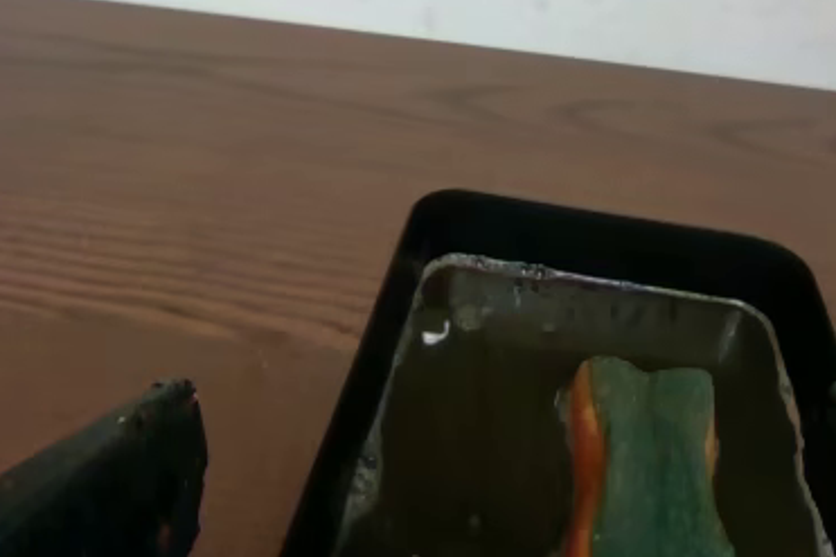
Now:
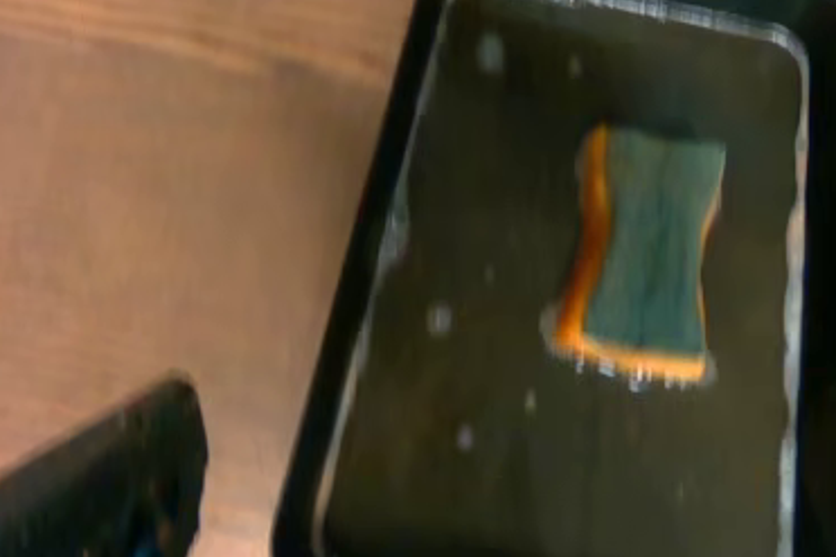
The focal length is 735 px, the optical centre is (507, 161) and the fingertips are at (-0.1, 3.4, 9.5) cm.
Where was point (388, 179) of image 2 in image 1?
[360, 422]
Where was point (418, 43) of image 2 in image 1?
[392, 307]
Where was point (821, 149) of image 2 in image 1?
[807, 393]
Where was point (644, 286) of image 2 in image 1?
[655, 511]
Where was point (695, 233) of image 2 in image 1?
[698, 454]
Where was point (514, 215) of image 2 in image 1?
[497, 465]
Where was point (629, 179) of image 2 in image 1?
[618, 399]
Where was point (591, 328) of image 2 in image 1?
[601, 553]
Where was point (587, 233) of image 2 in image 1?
[580, 466]
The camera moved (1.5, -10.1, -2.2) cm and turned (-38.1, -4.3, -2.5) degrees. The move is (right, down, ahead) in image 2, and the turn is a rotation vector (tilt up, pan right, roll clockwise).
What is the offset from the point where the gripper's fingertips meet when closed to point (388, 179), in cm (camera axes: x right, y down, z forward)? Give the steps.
Match in image 1: (360, 422)
Lens distortion: small
With the camera's turn undone = (360, 422) rotated by (38.1, 4.3, 2.5) degrees = (419, -91)
Shift in y = -91 - 179 = -270 px
Pixels from centre = -91 - 161 = -252 px
Depth = (focal length * move down - pixels from centre * move ahead) / shift = (735 * (-10.1) - (-252) * (-2.2)) / (-270) = (-7423.5 - 554.4) / (-270) = -7977.9 / (-270) = 29.5 cm
Right of the camera = (x - centre x) * depth / focal length = (388 - 507) * 29.5 / 735 = -4.8 cm
Down from the camera = (y - centre y) * depth / focal length = (179 - 161) * 29.5 / 735 = 0.7 cm
From the fingertips = (right, down, depth) - fingertips = (-4.8, 0.7, 29.5) - (-0.1, 3.4, 9.5) = (-4.7, -2.7, 20.0) cm
Between the fingers? no
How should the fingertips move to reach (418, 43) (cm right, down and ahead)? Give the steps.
Match in image 1: (392, 307)
Lens distortion: small
With the camera's turn undone = (392, 307) rotated by (38.1, 4.3, 2.5) degrees = (446, -215)
Shift in y = -215 - 43 = -258 px
Pixels from centre = -215 - 161 = -376 px
Depth = (focal length * move down - pixels from centre * move ahead) / shift = (735 * (-10.1) - (-376) * (-2.2)) / (-258) = (-7423.5 - 827.2) / (-258) = -8250.7 / (-258) = 32.0 cm
Right of the camera = (x - centre x) * depth / focal length = (418 - 507) * 32.0 / 735 = -3.9 cm
Down from the camera = (y - centre y) * depth / focal length = (43 - 161) * 32.0 / 735 = -5.1 cm
From the fingertips = (right, down, depth) - fingertips = (-3.9, -5.1, 32.0) - (-0.1, 3.4, 9.5) = (-3.8, -8.5, 22.5) cm
Between the fingers? no
